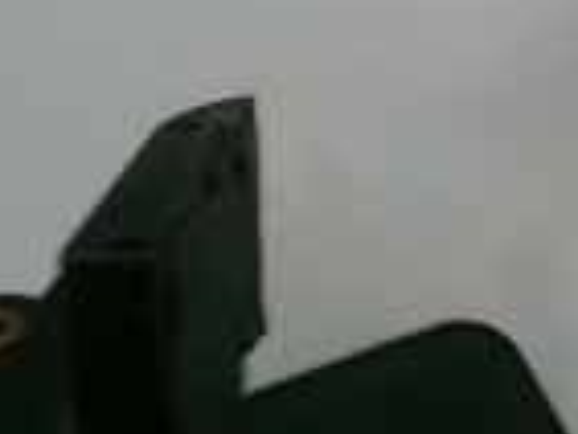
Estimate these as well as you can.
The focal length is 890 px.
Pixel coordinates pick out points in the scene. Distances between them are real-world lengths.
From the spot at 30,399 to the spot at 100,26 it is 16.8 centimetres.
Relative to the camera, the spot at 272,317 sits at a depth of 17.4 centimetres.
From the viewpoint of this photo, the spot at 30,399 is 6.5 centimetres away.
